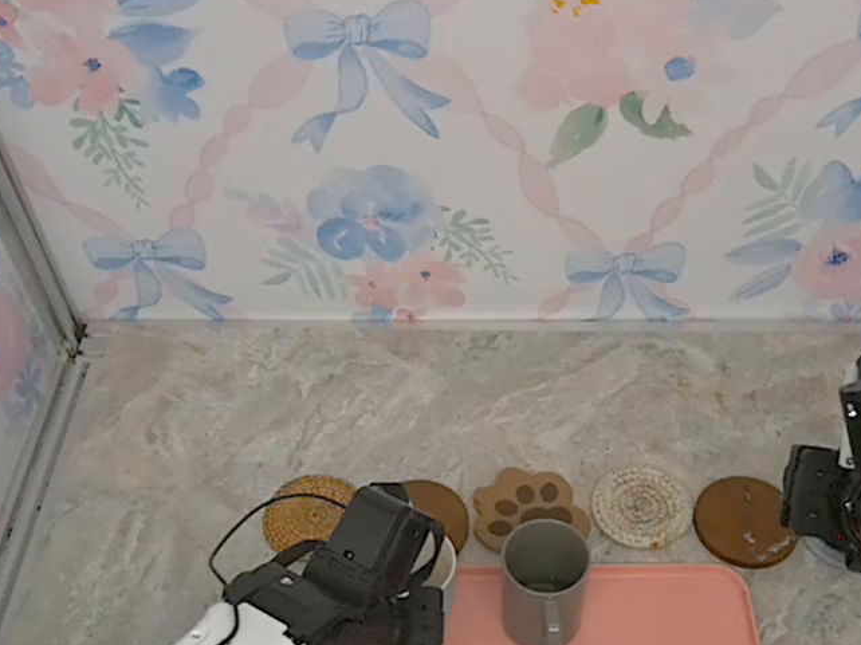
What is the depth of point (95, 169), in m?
1.089
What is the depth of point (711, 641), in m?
0.960
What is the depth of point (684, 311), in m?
1.256
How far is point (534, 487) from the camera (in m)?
1.078
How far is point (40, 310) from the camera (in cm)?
120.5
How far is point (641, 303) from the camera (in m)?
1.250
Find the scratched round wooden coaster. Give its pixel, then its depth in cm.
(742, 519), 105.0 cm
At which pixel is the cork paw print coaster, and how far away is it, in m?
(503, 504), 1.063 m
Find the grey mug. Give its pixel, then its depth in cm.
(546, 562), 90.9 cm
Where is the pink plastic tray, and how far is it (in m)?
(659, 642), 0.959 m
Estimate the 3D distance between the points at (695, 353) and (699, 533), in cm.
26.5
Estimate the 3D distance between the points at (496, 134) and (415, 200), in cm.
12.4
